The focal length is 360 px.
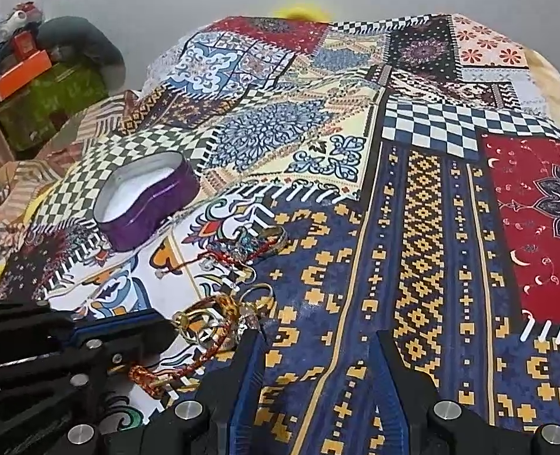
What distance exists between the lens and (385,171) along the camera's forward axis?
9.82 inches

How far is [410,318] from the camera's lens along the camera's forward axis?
153 mm

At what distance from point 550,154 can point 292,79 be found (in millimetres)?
436

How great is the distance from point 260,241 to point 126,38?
173.9cm

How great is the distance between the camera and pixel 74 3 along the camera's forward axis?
1.352 m

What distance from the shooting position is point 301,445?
4.07 inches

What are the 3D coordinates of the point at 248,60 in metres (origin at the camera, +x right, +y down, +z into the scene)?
(-0.061, -0.306, 0.616)

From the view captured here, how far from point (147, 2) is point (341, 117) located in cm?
154.7

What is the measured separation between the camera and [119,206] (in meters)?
0.316

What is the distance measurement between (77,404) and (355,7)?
1508 millimetres

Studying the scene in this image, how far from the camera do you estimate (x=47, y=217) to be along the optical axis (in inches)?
15.30

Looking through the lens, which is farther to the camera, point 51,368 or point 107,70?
point 107,70

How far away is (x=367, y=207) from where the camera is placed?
9.08 inches

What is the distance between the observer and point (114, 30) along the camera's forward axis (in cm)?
145.3

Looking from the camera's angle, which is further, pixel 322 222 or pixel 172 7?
pixel 172 7

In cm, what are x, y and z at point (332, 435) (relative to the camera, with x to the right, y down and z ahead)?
(1.7, 6.9, 10.7)

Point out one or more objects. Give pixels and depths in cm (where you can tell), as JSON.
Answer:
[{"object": "bracelet", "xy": [201, 364]}, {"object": "tin", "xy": [148, 211], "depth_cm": 29.5}]
